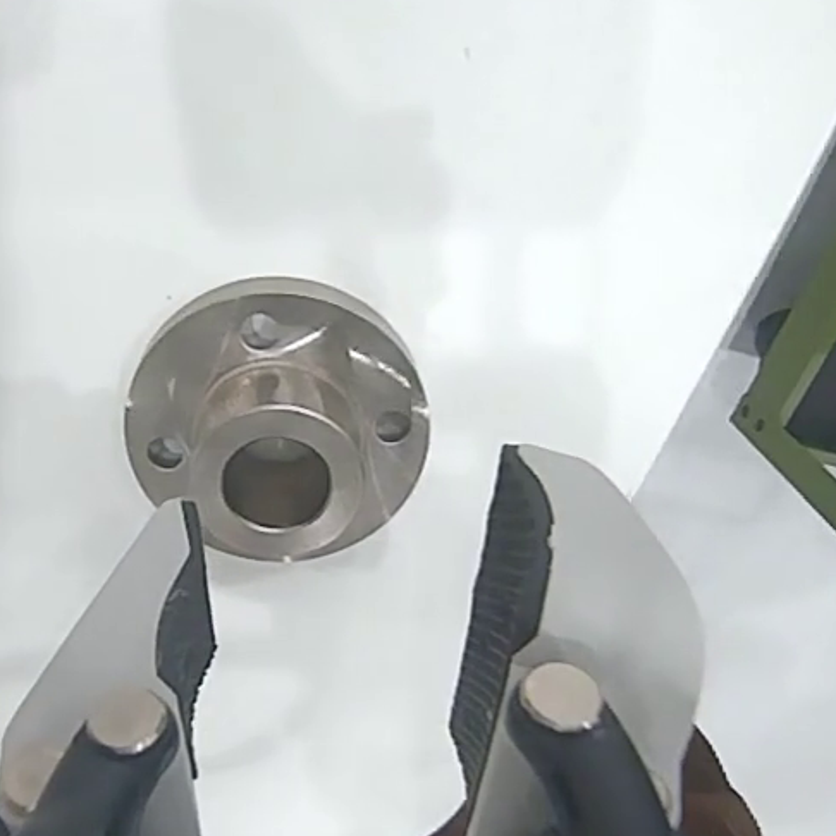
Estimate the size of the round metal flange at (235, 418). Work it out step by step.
Physical size ≈ 5.5 cm
Endpoints: (126, 418), (425, 418)
Apparent size = 425 - 126 = 299 px
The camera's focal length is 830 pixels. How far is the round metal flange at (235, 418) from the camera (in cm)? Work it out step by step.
Depth = focal length * physical size / apparent size = 830 * 5.5 / 299 = 15.3 cm
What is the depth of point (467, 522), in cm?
17.3
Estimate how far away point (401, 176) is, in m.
0.13
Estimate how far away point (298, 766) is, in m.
0.21
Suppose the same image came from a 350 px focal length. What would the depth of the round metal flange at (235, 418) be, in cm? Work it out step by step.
Depth = focal length * physical size / apparent size = 350 * 5.5 / 299 = 6.4 cm
